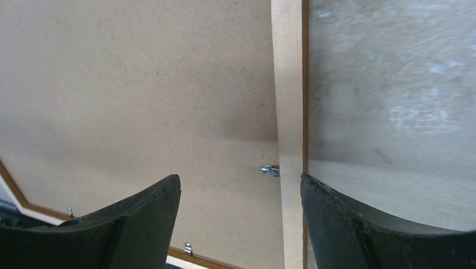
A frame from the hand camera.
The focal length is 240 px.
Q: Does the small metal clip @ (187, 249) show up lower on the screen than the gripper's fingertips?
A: Yes.
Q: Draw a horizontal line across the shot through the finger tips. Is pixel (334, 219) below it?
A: Yes.
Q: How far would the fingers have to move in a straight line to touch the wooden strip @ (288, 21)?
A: 9.4 cm.
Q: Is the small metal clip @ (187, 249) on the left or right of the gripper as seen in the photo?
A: Left.
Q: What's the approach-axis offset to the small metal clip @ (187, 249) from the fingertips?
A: 1.3 cm.
